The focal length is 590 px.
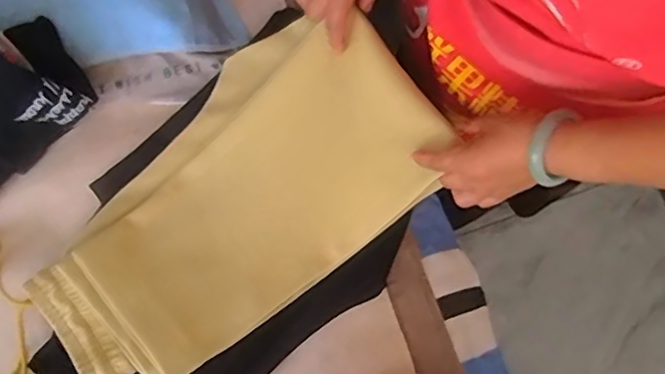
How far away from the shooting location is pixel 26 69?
630 mm

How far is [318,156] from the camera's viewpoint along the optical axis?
66.0cm

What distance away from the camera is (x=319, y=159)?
2.165ft

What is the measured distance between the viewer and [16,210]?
69.0 centimetres

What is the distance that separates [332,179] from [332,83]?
104 millimetres

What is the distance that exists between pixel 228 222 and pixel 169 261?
3.09 inches

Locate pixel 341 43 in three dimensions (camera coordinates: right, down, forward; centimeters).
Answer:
(0.7, -15.0, 62.9)

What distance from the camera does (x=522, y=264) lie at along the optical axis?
4.149 feet

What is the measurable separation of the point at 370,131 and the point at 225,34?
0.244m

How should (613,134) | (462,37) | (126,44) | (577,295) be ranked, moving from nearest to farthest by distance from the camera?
(613,134) < (462,37) < (126,44) < (577,295)

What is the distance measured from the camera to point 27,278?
659 mm

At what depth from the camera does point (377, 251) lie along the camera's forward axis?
0.701 m

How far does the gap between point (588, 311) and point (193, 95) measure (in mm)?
915

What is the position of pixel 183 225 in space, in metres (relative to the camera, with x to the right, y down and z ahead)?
(-0.169, 0.044, 0.655)

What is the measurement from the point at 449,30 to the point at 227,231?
1.032ft

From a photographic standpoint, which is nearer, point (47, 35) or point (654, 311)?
point (47, 35)

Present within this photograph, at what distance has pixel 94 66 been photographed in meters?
0.704

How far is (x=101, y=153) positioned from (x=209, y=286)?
234 mm

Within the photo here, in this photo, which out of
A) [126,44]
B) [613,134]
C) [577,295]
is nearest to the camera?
[613,134]

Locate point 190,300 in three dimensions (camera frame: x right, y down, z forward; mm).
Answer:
(-154, 123, 628)

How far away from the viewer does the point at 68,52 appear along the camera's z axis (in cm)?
66.8

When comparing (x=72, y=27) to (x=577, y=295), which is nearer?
(x=72, y=27)

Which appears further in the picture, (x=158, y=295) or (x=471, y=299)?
(x=471, y=299)
